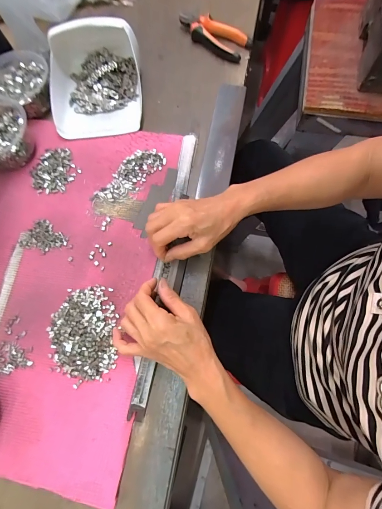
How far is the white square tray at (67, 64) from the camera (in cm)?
45.0
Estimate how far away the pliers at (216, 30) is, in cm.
50.6
